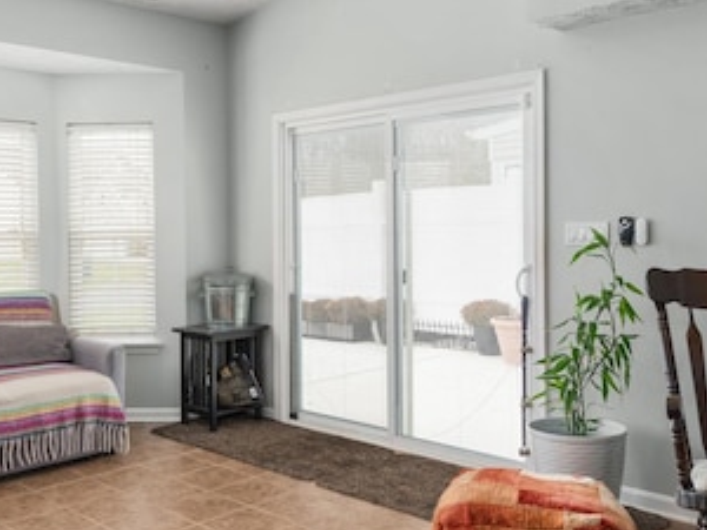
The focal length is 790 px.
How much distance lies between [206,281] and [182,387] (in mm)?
715

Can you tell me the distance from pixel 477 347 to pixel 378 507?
1060mm

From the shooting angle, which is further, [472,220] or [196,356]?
[196,356]

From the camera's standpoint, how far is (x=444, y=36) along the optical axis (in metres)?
4.21

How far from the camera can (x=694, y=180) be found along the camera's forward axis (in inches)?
136

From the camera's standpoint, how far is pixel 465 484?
99.0 inches

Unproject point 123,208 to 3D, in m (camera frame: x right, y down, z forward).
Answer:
(-1.56, -0.38, 5.22)

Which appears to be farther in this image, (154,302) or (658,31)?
(154,302)

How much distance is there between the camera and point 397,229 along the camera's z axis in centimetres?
459

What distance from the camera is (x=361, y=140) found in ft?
15.5

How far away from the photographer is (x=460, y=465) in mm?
4307

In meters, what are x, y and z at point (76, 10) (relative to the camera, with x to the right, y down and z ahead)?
(-1.67, -1.54, 4.58)

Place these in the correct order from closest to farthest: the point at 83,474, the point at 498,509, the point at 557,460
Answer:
the point at 498,509
the point at 557,460
the point at 83,474

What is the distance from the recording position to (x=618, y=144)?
3.64 metres

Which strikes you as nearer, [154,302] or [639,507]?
[639,507]

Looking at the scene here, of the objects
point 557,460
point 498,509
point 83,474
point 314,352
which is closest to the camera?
point 498,509

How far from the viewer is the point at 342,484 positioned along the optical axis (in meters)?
3.95

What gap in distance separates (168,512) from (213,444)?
1.11 metres

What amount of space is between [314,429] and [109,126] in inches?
95.7

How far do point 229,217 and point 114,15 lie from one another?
1.56 m

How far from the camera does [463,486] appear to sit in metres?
2.49

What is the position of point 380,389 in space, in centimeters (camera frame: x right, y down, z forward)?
(15, 73, 474)

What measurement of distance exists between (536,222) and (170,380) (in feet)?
8.66
